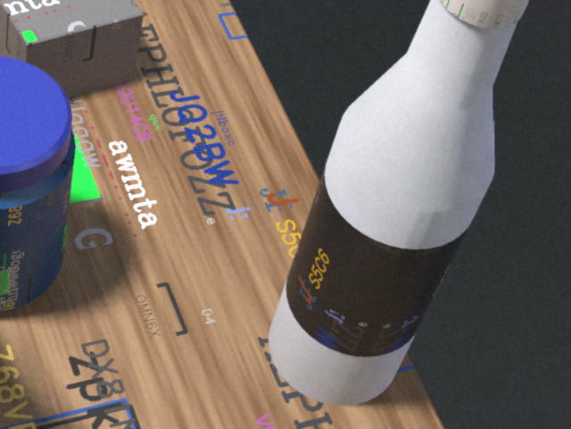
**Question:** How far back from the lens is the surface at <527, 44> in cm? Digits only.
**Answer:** 169.4

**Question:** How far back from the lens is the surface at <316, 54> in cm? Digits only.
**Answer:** 160.7

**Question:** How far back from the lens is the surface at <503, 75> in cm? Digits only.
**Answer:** 164.9

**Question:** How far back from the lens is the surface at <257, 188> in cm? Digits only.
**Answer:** 65.1

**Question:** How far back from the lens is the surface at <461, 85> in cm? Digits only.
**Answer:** 44.9

